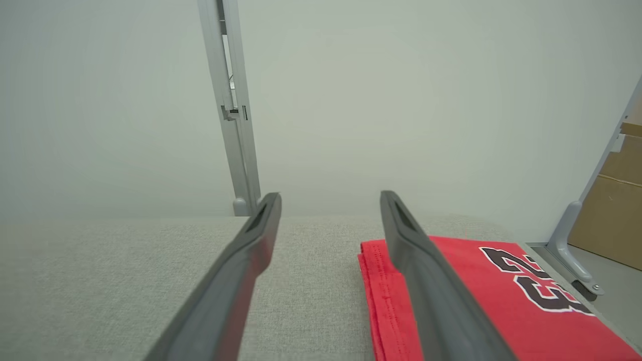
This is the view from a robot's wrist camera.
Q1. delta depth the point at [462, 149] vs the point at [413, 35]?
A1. Looks like 0.114 m.

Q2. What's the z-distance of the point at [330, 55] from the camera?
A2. It's about 0.559 m away.

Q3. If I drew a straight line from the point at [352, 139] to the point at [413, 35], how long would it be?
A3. 0.267 m

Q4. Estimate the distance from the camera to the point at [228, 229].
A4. That's 0.397 m.

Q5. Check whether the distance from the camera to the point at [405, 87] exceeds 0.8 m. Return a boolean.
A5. False

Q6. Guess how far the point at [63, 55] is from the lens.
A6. It's roughly 0.555 m from the lens.

